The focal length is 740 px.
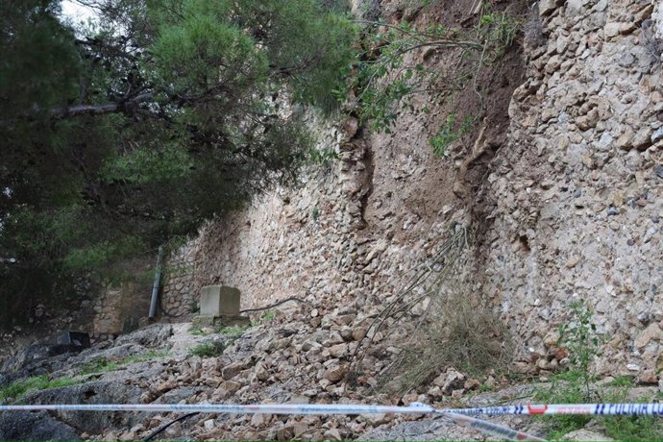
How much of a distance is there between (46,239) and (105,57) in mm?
3999

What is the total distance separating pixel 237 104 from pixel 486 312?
8.32 feet

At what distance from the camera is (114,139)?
5895mm

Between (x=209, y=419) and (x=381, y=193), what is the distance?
3771 millimetres

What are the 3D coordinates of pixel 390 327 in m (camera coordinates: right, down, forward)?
(0.48, 0.87, 6.04)

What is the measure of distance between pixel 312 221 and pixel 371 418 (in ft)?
17.7

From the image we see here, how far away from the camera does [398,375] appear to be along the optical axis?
17.5 ft

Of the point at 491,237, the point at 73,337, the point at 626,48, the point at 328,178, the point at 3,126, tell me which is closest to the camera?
the point at 3,126

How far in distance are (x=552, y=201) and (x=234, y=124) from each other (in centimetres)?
265

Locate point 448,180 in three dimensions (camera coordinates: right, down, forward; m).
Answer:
(1.10, -0.38, 6.94)

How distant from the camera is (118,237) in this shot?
280 inches

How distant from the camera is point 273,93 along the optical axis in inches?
251

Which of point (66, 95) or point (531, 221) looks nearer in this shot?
point (66, 95)

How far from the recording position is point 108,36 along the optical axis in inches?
240

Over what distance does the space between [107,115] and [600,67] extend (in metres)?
3.77

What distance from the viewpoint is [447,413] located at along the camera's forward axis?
3.23m

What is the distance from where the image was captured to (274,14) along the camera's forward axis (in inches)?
251

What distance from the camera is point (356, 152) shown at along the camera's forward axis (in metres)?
8.85

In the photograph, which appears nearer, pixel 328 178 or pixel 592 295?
pixel 592 295

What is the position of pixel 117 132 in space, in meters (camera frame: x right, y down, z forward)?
(-1.75, -0.73, 6.02)

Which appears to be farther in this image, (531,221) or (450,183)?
(450,183)

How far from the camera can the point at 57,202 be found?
225 inches

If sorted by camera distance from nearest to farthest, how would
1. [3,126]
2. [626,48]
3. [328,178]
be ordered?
[3,126] → [626,48] → [328,178]
